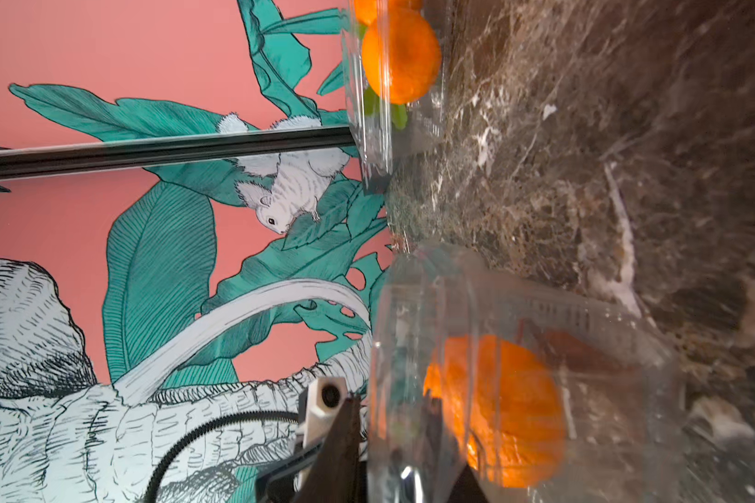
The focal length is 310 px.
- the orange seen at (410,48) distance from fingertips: 22.3 cm
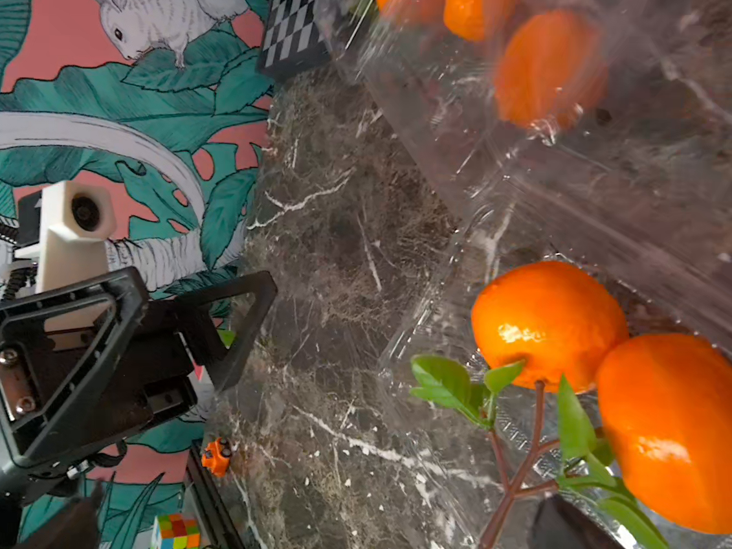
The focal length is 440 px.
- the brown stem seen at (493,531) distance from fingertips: 20.0 cm
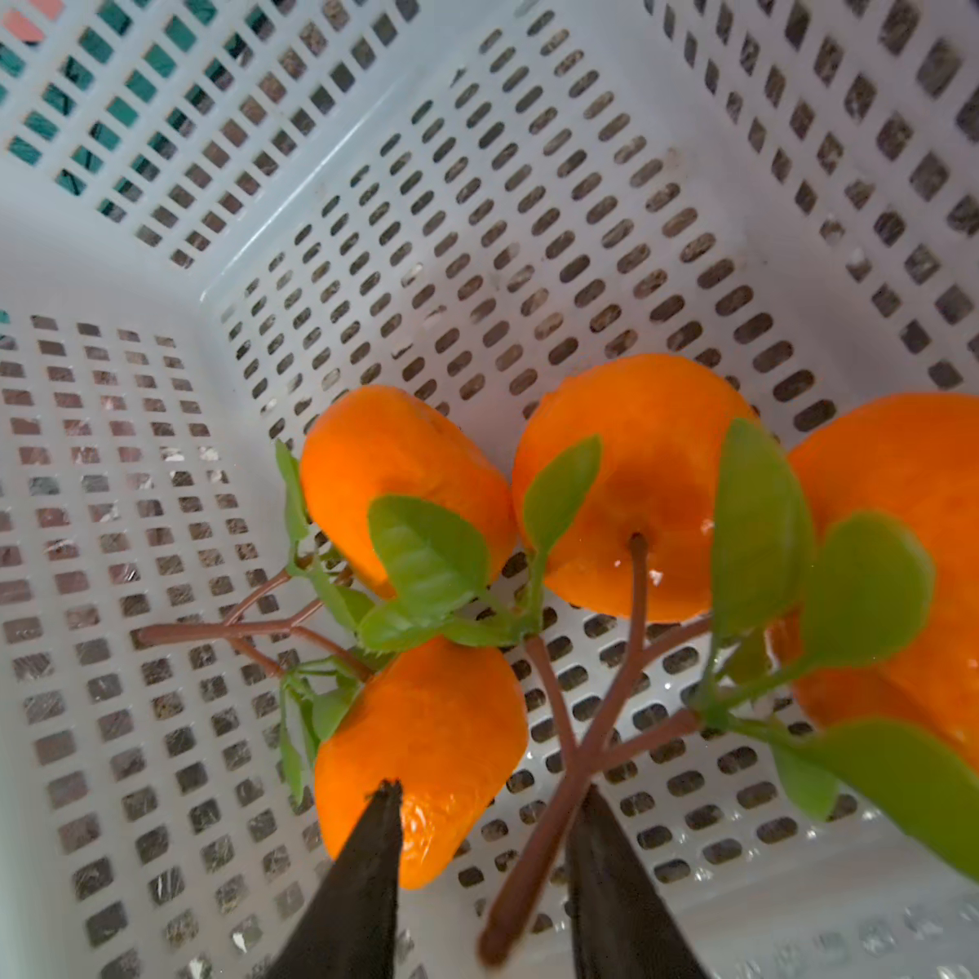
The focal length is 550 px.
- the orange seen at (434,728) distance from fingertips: 4.0 cm
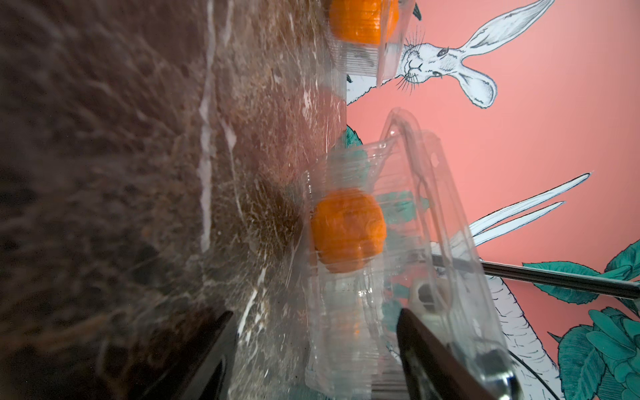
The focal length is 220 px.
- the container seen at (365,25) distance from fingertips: 23.2 cm
